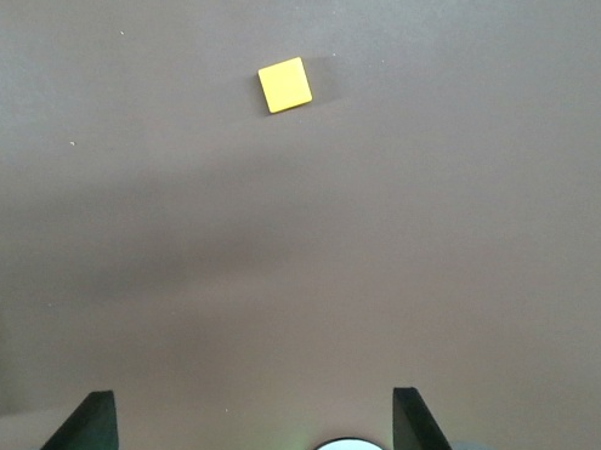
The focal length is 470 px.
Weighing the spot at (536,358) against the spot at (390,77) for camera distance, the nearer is the spot at (390,77).
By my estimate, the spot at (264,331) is 0.665 m from the camera.
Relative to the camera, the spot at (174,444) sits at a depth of 0.723 m.
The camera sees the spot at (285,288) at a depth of 0.645 m.
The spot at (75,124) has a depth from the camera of 0.583 m.
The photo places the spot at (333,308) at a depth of 0.654 m.
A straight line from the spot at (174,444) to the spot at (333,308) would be 0.339 m long.
